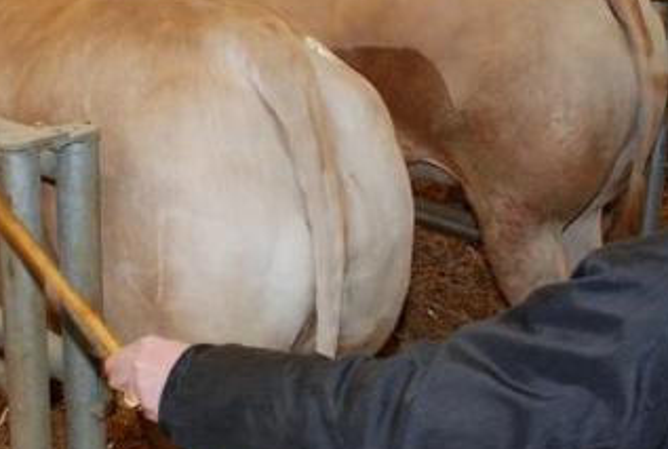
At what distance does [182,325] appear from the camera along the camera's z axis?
2451mm

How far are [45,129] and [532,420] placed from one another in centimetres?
101

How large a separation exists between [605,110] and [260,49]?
1.58 m

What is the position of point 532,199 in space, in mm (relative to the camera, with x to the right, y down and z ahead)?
(614, -79, 3894)

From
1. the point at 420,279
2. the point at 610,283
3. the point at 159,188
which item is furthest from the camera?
the point at 420,279

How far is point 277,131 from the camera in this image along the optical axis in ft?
8.10

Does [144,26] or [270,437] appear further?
[144,26]

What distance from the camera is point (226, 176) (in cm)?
240

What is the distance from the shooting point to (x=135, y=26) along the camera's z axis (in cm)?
262

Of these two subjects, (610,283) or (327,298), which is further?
(327,298)

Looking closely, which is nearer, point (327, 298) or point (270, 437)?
point (270, 437)

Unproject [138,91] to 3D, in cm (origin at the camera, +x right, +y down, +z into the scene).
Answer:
(-41, -28, 250)

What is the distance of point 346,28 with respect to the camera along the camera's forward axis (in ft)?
13.3

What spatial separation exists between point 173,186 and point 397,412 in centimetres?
117

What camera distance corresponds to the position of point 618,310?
127cm

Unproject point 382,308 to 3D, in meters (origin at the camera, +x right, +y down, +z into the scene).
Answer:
(0.11, 0.19, 2.72)

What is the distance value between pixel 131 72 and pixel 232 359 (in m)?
1.21

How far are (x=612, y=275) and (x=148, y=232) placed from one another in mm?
1316

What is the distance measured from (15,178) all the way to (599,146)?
2.32m

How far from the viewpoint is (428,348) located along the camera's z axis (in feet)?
4.51

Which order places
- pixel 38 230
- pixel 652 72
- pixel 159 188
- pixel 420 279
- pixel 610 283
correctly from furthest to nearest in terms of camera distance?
pixel 420 279, pixel 652 72, pixel 159 188, pixel 38 230, pixel 610 283

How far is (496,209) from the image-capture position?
156 inches

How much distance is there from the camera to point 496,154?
152 inches
